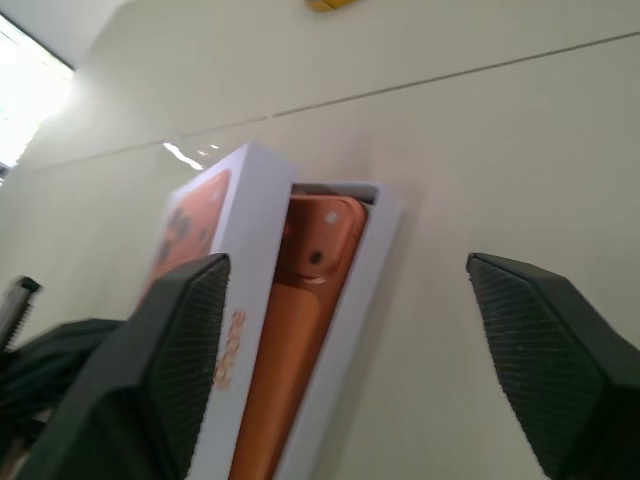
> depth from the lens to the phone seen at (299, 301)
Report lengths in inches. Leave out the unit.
6.6
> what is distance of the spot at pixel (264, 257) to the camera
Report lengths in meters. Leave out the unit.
0.164
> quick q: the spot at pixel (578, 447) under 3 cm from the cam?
no
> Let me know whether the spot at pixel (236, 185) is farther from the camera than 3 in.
yes
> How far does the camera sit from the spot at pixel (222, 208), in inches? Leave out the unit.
6.5
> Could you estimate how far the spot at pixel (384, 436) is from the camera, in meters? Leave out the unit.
0.147
